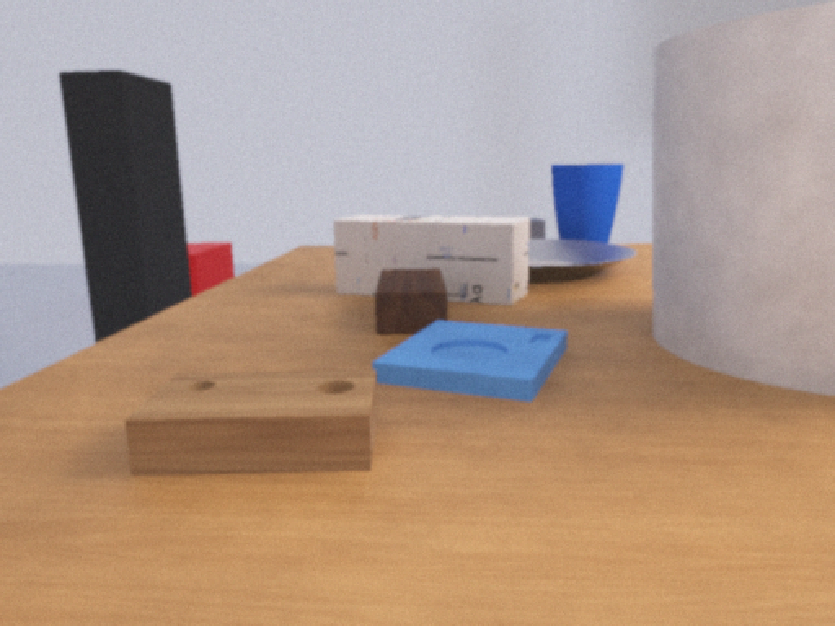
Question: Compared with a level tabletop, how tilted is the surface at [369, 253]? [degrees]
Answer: roughly 90 deg

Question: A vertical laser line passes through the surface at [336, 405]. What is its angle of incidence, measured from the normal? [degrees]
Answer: roughly 0 deg

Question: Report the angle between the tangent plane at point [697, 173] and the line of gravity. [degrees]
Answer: roughly 3 deg

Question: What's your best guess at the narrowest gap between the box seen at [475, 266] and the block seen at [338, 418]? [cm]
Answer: roughly 25.2 centimetres

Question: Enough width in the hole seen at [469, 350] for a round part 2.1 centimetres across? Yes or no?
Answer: yes

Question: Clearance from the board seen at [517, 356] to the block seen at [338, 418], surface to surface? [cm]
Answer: roughly 4.3 centimetres

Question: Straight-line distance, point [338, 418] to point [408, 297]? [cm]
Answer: roughly 20.4 centimetres

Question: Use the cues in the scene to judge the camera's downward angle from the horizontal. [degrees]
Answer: roughly 13 deg

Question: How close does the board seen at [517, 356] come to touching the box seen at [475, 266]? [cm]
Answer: roughly 10.9 centimetres

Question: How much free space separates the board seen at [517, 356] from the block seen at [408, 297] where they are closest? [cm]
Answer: roughly 0.8 centimetres

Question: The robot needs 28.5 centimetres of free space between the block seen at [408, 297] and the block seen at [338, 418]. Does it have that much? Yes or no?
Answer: no

